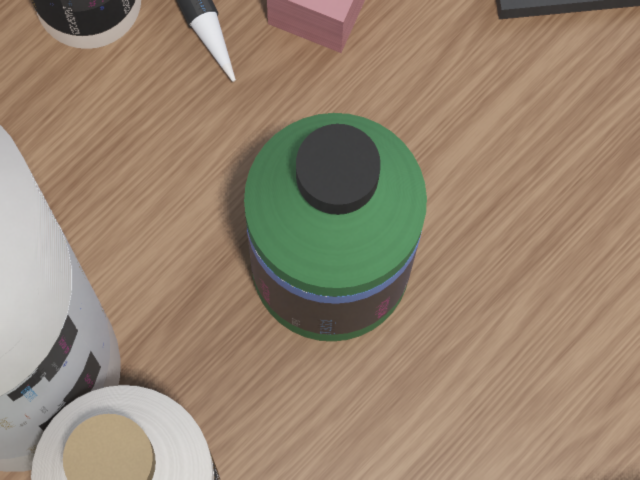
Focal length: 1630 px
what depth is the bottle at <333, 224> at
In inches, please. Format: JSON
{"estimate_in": 23.3}
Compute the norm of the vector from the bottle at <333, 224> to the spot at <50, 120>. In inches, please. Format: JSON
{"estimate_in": 7.6}
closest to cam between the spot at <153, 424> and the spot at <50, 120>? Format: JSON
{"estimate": "spot at <153, 424>"}
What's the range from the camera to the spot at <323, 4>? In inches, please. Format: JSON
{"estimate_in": 27.8}
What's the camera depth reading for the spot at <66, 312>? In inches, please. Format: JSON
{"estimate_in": 21.5}
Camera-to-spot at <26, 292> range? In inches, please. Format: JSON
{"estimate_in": 19.0}
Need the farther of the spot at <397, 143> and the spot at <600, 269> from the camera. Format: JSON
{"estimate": "spot at <600, 269>"}
